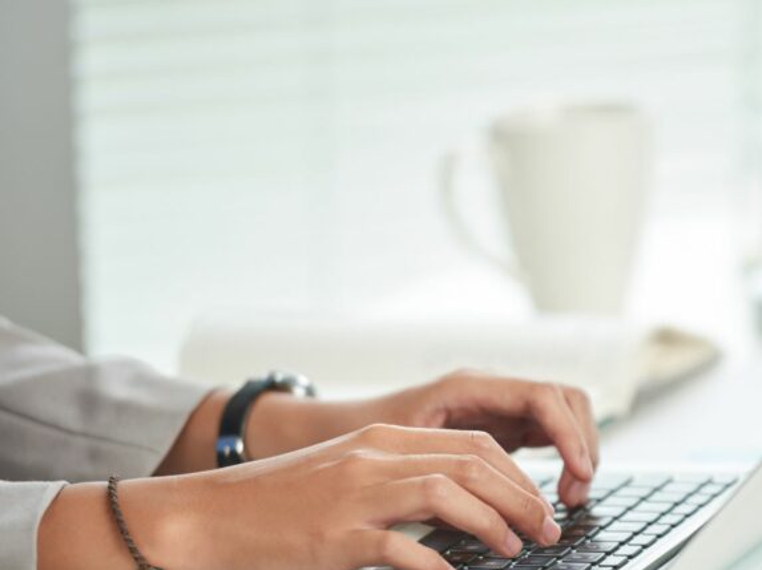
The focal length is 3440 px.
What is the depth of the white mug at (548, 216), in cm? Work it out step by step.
Endpoints: (546, 107), (546, 314)
Actual size ~ 14.5 cm
Size in the image = 314 - 107 = 207 px
Depth = focal length * actual size / size in the image = 3440 * 14.5 / 207 = 241.0 cm
